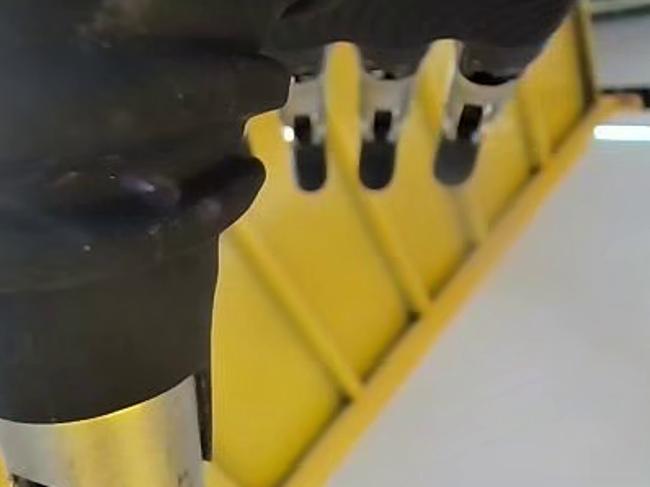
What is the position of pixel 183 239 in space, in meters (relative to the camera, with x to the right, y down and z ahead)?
(-0.019, -0.001, 0.065)

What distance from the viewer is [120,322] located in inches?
2.72

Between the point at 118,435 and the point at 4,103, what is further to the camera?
the point at 118,435

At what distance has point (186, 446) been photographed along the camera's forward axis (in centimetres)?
8.7

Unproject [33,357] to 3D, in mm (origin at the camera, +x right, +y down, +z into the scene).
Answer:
(-40, 16, 67)

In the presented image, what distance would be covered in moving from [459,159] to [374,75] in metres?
0.054

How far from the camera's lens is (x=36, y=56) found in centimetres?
4.7

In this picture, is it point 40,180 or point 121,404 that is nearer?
point 40,180

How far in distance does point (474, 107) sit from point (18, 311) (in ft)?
0.420

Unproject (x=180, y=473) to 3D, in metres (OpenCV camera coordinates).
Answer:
(-0.026, 0.041, 0.087)

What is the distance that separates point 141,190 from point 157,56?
1.6cm

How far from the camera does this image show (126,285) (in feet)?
0.217

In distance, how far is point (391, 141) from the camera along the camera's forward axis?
17.8cm

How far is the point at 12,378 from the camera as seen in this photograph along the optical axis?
0.069 meters

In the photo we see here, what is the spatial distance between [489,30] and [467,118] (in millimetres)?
63

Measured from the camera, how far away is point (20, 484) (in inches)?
3.19

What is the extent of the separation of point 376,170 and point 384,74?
6.0cm

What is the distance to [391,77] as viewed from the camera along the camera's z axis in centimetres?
13.9

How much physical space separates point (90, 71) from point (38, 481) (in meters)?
0.067

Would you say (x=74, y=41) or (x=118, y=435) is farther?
(x=118, y=435)

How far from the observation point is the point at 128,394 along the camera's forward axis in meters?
0.075
